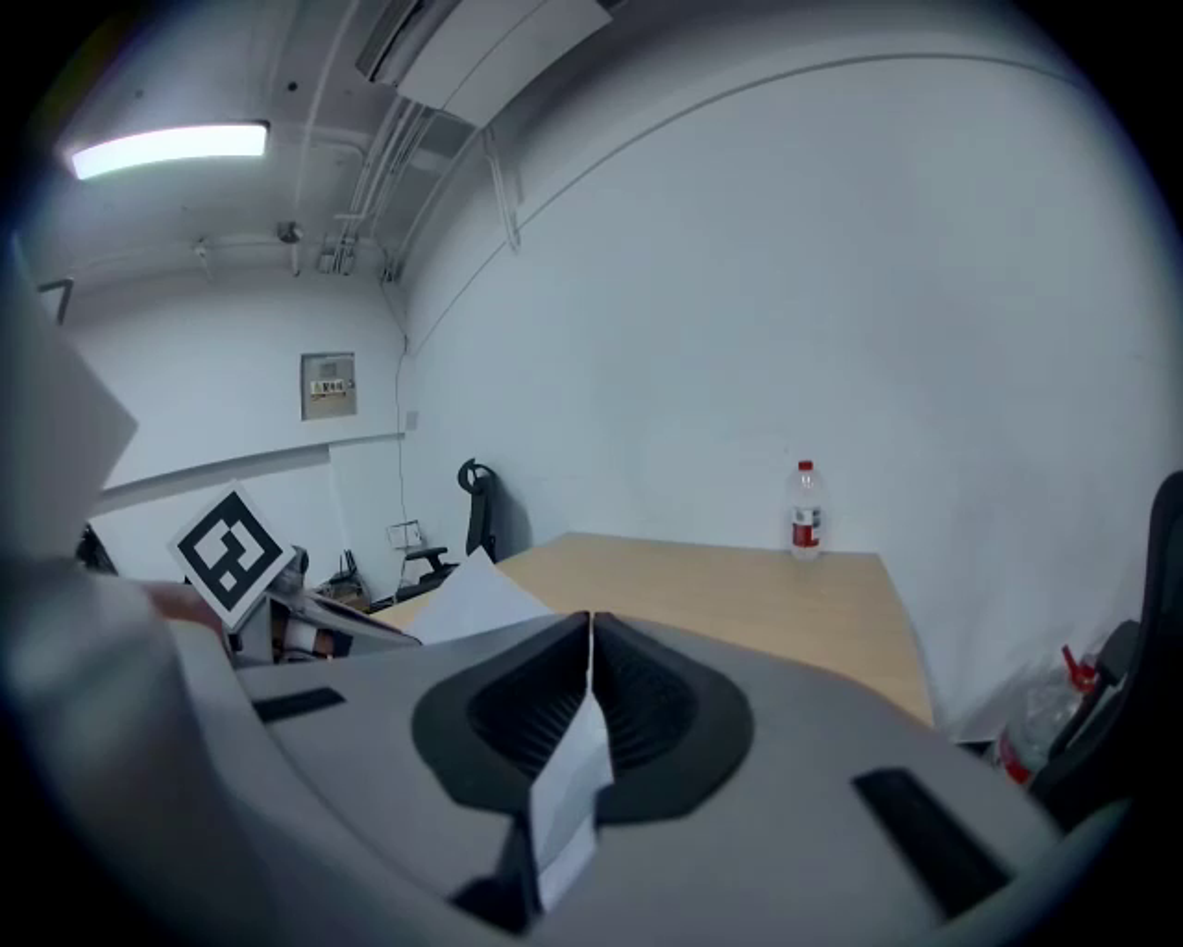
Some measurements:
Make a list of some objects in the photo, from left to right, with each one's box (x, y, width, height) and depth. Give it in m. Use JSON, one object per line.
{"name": "electrical panel box", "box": [386, 520, 37, 31], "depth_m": 2.036}
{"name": "black office chair", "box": [396, 459, 101, 142], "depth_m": 1.283}
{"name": "plastic bottle", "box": [789, 461, 35, 99], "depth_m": 0.537}

